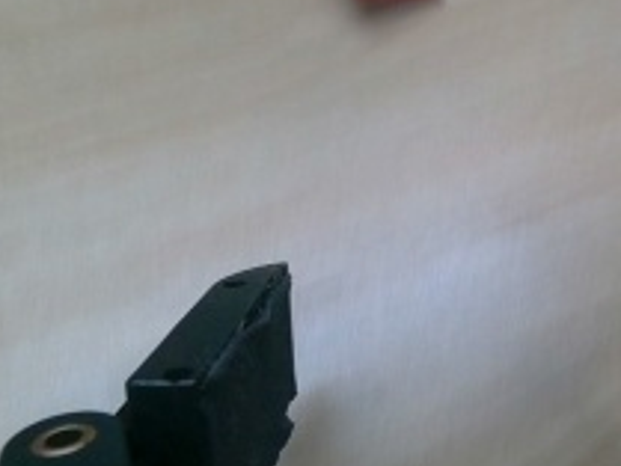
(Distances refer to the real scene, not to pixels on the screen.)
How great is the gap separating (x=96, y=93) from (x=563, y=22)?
11.5 cm

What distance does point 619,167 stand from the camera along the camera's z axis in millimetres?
135

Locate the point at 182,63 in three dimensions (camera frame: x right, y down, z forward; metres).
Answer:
(-0.029, -0.040, 0.163)

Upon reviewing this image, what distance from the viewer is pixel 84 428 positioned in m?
0.070

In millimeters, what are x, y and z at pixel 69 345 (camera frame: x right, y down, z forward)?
(-43, 21, 126)

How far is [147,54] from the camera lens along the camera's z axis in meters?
0.165

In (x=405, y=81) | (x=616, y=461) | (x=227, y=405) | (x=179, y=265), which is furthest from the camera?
(x=405, y=81)

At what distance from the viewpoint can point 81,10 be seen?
176mm

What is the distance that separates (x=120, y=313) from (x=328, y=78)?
7.1 centimetres

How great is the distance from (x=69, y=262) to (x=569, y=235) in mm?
100

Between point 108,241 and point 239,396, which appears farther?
point 108,241

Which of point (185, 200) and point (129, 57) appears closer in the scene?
point (185, 200)

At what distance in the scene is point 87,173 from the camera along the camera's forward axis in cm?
14.7

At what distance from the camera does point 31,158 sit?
15.1 cm

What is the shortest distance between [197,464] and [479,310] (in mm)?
69

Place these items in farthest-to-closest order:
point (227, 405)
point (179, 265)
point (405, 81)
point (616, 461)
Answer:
1. point (405, 81)
2. point (179, 265)
3. point (616, 461)
4. point (227, 405)

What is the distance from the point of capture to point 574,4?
164mm

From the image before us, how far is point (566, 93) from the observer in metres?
0.148

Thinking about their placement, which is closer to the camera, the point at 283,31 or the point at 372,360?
the point at 372,360

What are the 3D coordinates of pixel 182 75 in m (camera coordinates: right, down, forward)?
(-0.029, -0.037, 0.161)

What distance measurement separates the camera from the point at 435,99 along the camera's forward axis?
15.0 cm

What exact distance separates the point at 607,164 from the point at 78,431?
0.117 metres

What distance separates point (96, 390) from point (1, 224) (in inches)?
1.72
